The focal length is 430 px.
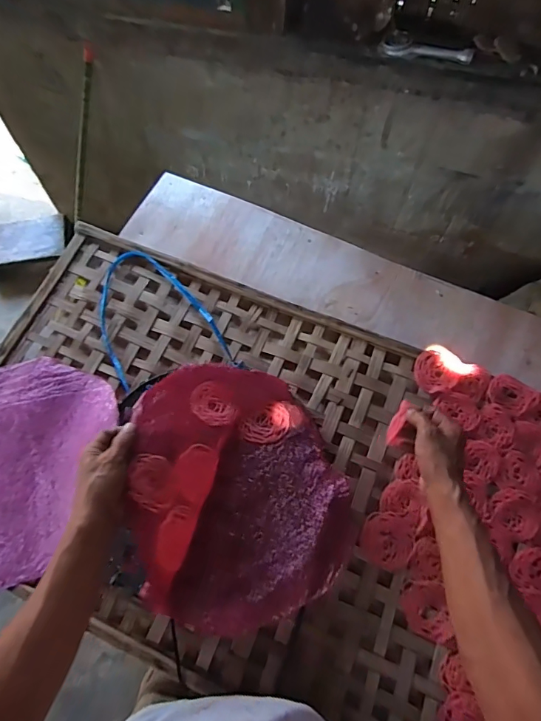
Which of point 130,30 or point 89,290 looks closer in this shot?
point 89,290

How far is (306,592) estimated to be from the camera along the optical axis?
1.830 feet

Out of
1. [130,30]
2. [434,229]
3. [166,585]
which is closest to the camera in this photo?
[166,585]

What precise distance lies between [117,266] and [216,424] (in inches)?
14.87

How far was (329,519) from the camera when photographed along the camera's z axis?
1.983 feet

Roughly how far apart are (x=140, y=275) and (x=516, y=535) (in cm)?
76.0

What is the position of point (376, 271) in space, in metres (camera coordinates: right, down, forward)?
(0.204, -0.171, 0.828)

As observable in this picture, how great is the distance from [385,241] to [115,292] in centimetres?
92.9

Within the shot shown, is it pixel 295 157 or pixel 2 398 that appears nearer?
pixel 2 398

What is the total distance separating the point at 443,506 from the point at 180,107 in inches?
45.15

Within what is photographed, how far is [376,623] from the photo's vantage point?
597mm

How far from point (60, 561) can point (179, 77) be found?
3.629 feet

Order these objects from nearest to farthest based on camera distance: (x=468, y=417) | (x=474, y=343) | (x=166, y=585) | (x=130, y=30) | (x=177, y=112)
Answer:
(x=166, y=585) → (x=468, y=417) → (x=474, y=343) → (x=130, y=30) → (x=177, y=112)

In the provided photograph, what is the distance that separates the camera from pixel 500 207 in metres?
1.17

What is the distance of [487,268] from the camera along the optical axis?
4.318ft

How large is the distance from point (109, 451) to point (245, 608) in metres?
0.27

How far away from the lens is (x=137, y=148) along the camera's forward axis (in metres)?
1.24

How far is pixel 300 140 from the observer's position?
112.7cm

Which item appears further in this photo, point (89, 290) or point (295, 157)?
point (295, 157)

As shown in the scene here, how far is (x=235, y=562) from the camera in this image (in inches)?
23.53

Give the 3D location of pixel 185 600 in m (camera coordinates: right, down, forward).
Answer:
(-0.114, 0.320, 0.574)

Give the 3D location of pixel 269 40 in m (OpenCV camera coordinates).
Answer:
(-0.002, -0.704, 0.947)

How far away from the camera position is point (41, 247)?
163.1 centimetres
